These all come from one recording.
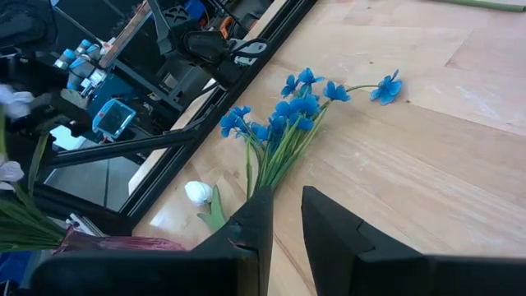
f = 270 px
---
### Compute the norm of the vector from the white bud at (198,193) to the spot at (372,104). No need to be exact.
251 mm

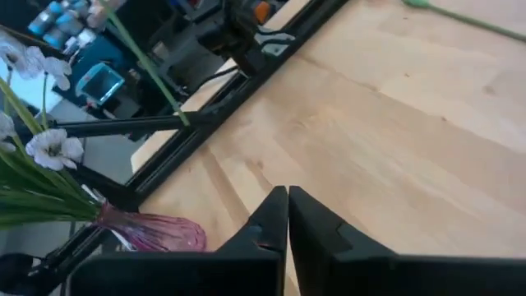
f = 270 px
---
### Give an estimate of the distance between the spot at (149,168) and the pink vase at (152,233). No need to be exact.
237 mm

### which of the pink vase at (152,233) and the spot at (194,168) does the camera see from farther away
the spot at (194,168)

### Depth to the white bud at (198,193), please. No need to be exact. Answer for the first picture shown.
372 mm

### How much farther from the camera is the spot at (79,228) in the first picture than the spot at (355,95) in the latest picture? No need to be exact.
72 mm

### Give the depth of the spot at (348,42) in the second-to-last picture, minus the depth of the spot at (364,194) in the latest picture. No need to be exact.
82 mm

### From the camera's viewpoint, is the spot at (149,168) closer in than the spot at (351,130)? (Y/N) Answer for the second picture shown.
N

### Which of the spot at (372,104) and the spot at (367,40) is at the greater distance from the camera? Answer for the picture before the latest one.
the spot at (367,40)

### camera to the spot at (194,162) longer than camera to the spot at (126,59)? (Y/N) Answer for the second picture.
N

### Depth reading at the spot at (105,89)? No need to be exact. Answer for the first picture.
2139 mm

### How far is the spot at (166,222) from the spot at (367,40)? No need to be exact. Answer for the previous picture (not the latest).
410 mm

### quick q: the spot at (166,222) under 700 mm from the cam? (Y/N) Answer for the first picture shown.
Y

